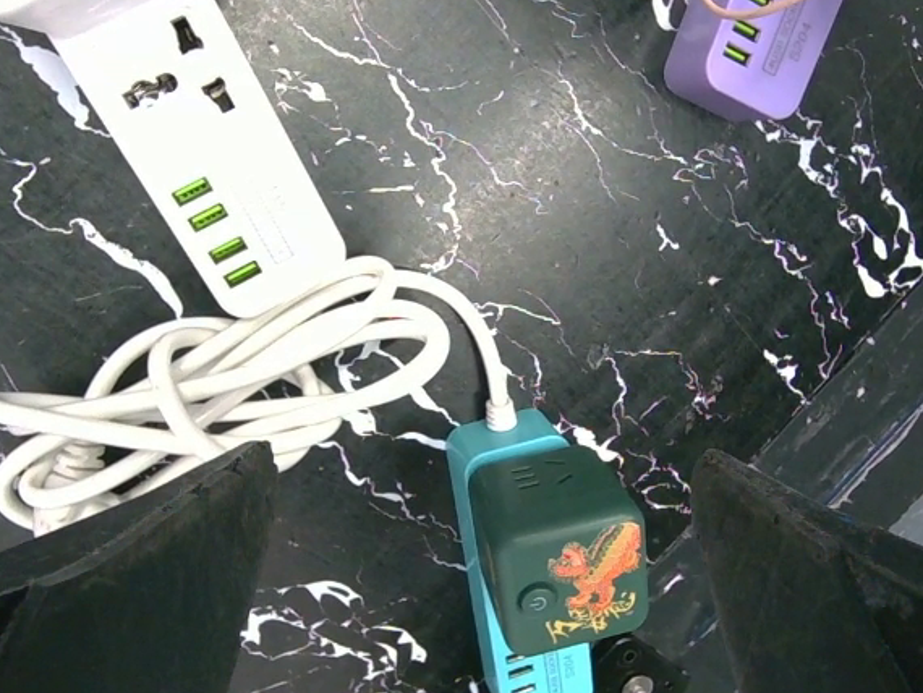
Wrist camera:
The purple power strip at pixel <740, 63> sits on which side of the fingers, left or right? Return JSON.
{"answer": "right"}

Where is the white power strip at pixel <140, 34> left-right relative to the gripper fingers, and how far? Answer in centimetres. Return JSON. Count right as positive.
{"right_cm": -10.5}

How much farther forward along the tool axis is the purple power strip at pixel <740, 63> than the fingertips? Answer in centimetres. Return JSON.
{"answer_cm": 18.7}

